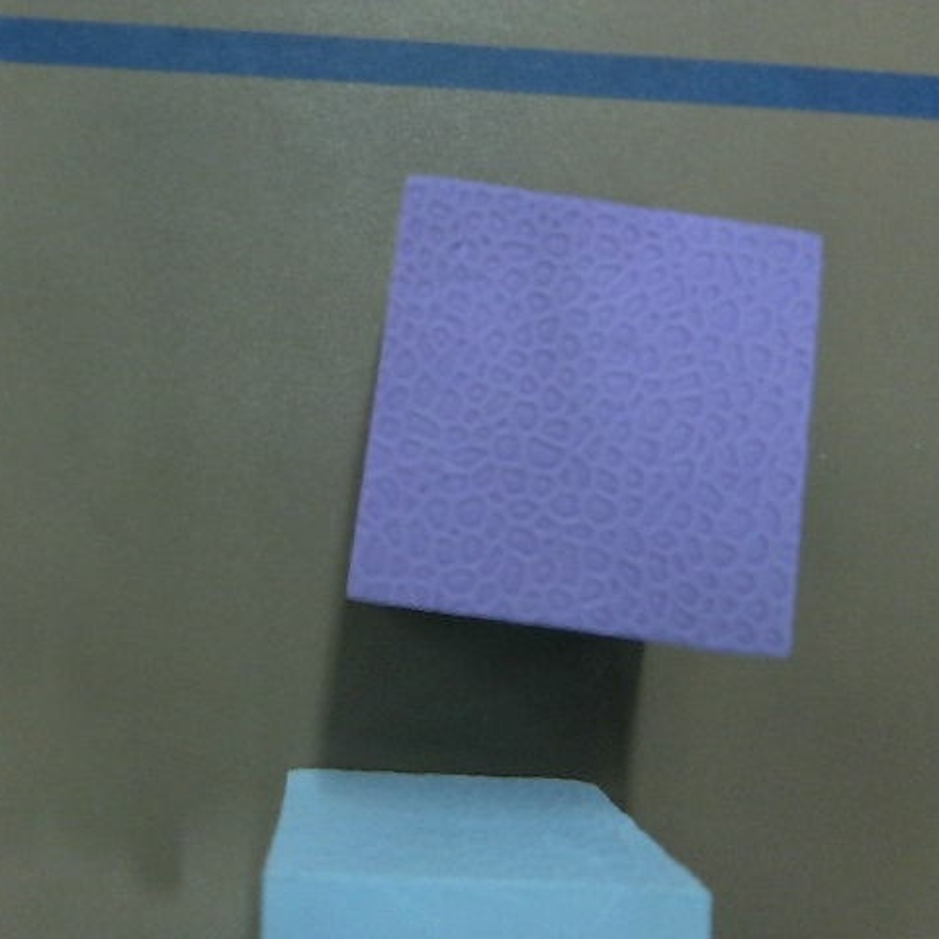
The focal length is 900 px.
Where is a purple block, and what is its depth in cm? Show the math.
Location: (585, 450)
Edge pixels: (379, 386), (805, 445)
Size in the image = √((805 − 379)² + (445 − 386)²) = 430 px
Real size ≈ 6.0 cm
Depth = focal length × real size / size in the image = 900 × 6.0 / 430 = 12.6 cm
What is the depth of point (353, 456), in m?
0.184
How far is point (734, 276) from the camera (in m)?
0.127
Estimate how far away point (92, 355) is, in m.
0.185
